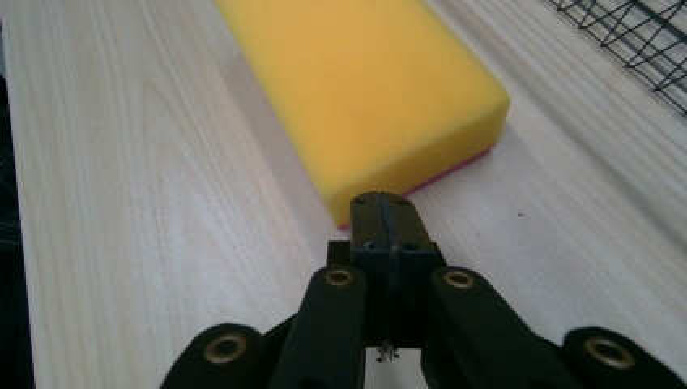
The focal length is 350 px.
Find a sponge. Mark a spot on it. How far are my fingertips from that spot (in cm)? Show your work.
Where the fingertips would meet: at (370, 214), depth ≈ 11.2 cm
Sponge: at (388, 99), depth ≈ 11.6 cm
Forward = object depth - fingertip depth = 11.6 - 11.2 = 0.4 cm
Right of the fingertips ≈ 0.6 cm
Down from the fingertips ≈ -3.8 cm
Total distance = √(forward² + right² + down²) = √(0.4² + 0.6² + (-3.8)²) = 3.9 cm
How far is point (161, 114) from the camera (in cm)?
16.6
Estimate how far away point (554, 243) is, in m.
0.119
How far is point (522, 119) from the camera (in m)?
0.138
